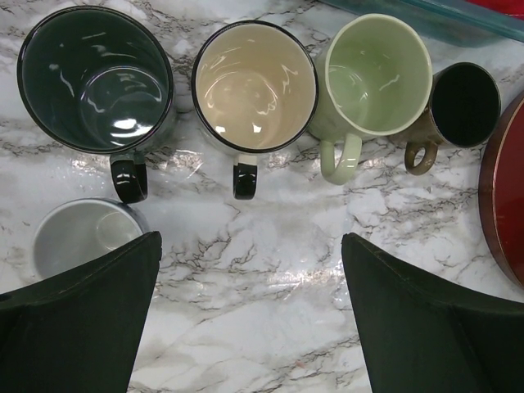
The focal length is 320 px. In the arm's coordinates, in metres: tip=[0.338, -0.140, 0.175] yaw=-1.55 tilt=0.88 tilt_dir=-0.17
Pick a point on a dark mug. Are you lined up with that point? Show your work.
Dark mug: at (95, 77)
Where the gripper would land if it went straight down: (221, 217)
Error right in the picture ≈ -0.105 m
Error up in the picture ≈ 0.119 m
Picture right, in the arm's axes = (cos(yaw), sin(yaw)) = (cos(-1.55), sin(-1.55)) = (0.021, -1.000)
Picture up, in the arm's axes = (-sin(yaw), cos(yaw)) = (1.000, 0.021)
Move = error right · picture right + error up · picture up = -0.105 · (0.021, -1.000) + 0.119 · (1.000, 0.021) = (0.117, 0.107) m
Goal = tip + move = (0.338, -0.140) + (0.117, 0.107) = (0.455, -0.033) m
Distance to move = √(0.117² + 0.107²) = 0.159 m
Lined up (within 0.02 m)? 0.159 ≥ 0.02, so no
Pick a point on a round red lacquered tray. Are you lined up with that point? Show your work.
Round red lacquered tray: at (501, 183)
Where the gripper would land if it went straight down: (221, 217)
Error right in the picture ≈ 0.315 m
Error up in the picture ≈ 0.032 m
Picture right, in the arm's axes = (cos(yaw), sin(yaw)) = (cos(-1.55), sin(-1.55)) = (0.021, -1.000)
Picture up, in the arm's axes = (-sin(yaw), cos(yaw)) = (1.000, 0.021)
Move = error right · picture right + error up · picture up = 0.315 · (0.021, -1.000) + 0.032 · (1.000, 0.021) = (0.039, -0.314) m
Goal = tip + move = (0.338, -0.140) + (0.039, -0.314) = (0.377, -0.454) m
Distance to move = √(0.039² + (-0.314)²) = 0.316 m
Lined up (within 0.02 m)? 0.316 ≥ 0.02, so no
